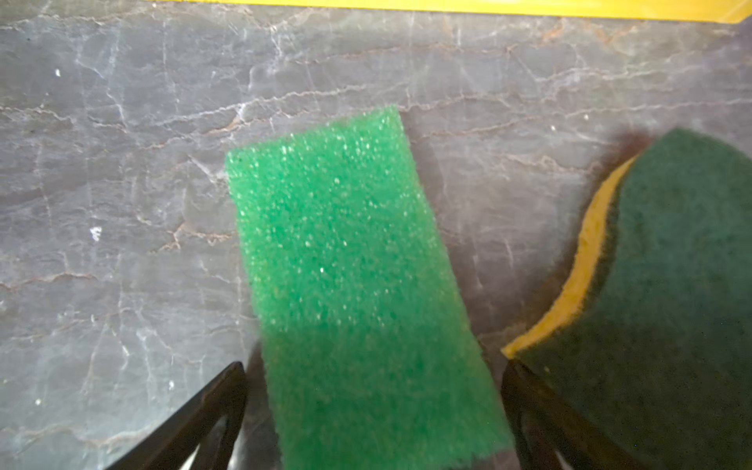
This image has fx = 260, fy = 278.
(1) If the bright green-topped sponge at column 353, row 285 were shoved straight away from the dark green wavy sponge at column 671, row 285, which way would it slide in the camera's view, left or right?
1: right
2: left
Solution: 2
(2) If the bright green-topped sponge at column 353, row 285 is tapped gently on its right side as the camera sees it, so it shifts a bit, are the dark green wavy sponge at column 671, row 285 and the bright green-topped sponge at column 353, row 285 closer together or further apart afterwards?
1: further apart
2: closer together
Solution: 1
